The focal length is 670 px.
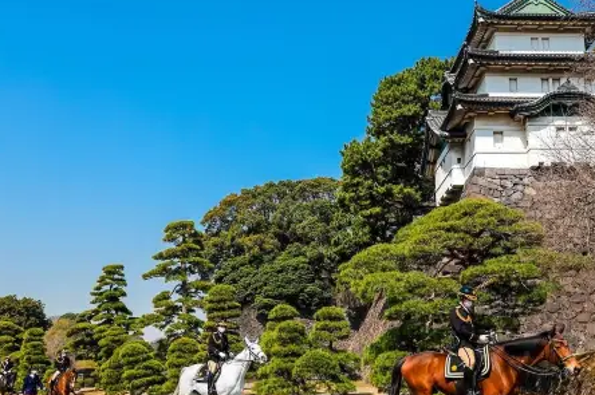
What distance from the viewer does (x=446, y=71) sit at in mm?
43404

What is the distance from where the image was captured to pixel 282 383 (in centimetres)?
2381

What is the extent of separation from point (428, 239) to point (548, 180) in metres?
11.5

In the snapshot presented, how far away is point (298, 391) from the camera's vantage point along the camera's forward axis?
24301 millimetres

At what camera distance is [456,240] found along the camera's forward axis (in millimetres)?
21116

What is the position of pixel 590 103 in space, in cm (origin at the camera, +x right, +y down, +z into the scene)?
(1027, -330, 2277)

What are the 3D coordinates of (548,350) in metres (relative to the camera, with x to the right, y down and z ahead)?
(3.97, 2.41, 10.27)

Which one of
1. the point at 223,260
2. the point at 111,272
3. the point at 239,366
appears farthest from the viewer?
the point at 223,260

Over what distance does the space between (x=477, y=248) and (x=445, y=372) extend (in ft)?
40.4

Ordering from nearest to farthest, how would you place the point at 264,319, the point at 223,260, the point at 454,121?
the point at 454,121 < the point at 264,319 < the point at 223,260

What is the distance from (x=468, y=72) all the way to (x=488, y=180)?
21.9ft

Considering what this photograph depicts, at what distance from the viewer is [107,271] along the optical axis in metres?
39.3

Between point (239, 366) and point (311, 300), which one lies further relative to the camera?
point (311, 300)

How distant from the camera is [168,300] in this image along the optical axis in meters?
33.5

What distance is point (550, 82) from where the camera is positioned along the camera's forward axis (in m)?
33.4

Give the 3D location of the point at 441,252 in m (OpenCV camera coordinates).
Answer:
(4.74, 1.81, 21.67)

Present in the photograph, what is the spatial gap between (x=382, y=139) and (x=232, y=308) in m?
16.6

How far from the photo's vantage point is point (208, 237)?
198 ft

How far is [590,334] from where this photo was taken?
1034 inches

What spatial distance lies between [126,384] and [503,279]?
17.9m

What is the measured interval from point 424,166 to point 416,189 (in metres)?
1.53

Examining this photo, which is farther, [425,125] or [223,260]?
[223,260]

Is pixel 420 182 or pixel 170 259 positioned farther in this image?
pixel 420 182
